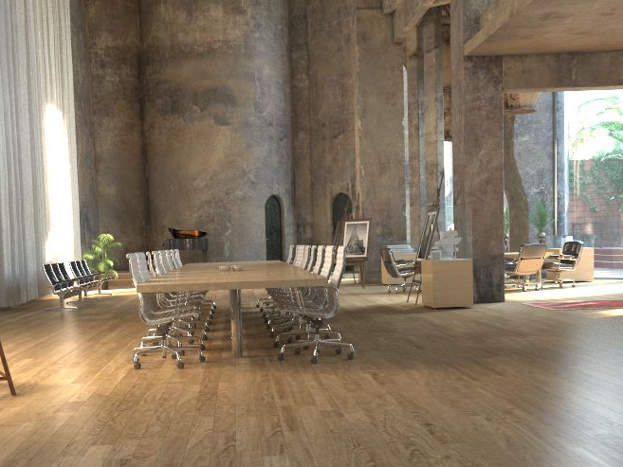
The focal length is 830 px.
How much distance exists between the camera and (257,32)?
88.5 feet

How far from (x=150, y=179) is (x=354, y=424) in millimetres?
23670

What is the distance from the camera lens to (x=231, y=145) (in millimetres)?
26503

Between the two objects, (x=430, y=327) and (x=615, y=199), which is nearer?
(x=430, y=327)

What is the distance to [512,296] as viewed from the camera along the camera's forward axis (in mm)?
14773

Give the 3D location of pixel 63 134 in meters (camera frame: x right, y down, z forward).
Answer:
(-6.13, -2.43, 20.46)

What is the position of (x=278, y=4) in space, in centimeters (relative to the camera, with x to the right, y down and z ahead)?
(-111, -737, 2770)

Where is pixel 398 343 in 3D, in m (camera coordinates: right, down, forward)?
(0.89, 1.13, 8.56)

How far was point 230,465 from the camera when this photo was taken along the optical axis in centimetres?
395

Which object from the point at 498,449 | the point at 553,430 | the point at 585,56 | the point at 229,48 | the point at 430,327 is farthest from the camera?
the point at 229,48

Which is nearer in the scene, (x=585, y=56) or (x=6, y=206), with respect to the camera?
(x=585, y=56)

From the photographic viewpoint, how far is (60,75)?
20490 mm

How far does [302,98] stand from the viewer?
28678 mm

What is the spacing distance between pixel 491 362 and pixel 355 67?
14.5 meters

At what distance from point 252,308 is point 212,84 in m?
14.2

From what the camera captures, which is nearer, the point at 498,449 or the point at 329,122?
the point at 498,449

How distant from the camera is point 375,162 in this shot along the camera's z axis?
66.7 ft

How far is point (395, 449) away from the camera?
13.8 feet

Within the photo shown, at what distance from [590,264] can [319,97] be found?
12.5 m

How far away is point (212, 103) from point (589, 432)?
23.0m

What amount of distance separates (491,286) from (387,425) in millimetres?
9016

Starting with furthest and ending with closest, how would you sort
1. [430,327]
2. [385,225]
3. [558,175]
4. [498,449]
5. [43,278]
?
[558,175]
[385,225]
[43,278]
[430,327]
[498,449]

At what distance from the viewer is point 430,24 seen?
19.7 metres
